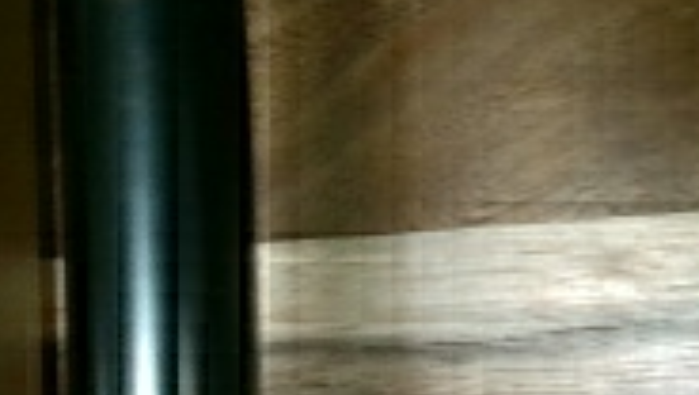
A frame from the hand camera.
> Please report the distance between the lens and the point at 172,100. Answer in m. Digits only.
0.141
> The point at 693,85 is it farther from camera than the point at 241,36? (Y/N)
Y
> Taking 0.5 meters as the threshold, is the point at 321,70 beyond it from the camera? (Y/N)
N
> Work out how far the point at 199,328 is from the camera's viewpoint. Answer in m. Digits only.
0.140
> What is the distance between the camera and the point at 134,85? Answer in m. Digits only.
0.140
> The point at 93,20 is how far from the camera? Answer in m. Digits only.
0.142
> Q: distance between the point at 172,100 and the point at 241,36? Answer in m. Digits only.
0.013
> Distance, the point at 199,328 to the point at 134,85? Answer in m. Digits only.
0.029
